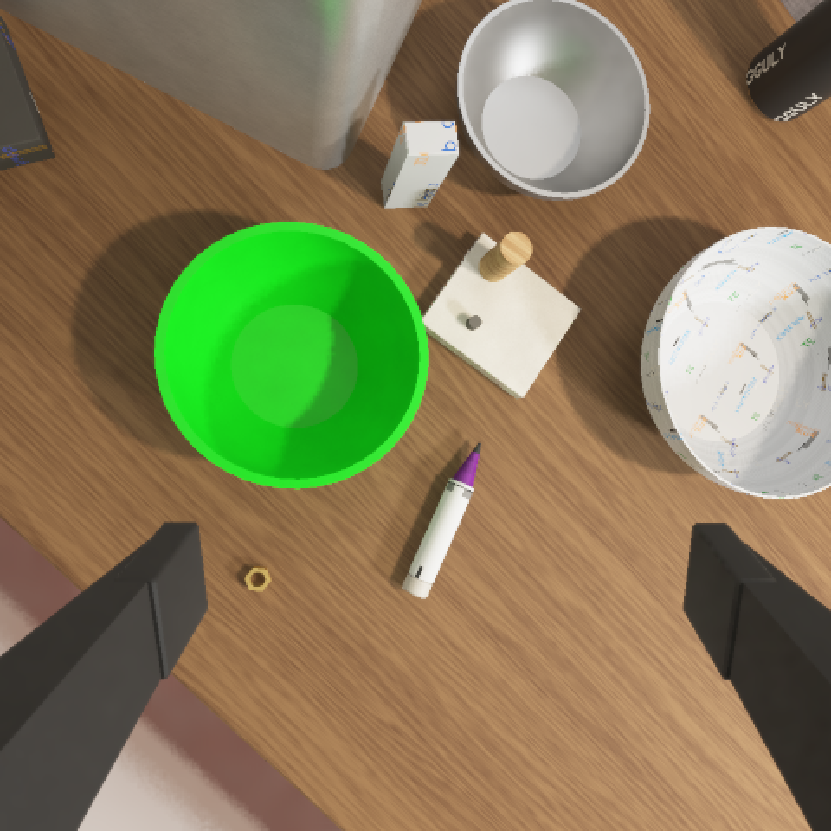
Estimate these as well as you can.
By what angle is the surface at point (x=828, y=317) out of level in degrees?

62

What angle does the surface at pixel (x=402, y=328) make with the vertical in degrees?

16

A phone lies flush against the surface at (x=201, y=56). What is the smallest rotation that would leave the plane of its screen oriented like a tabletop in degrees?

90

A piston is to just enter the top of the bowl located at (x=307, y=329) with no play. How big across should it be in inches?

5.0

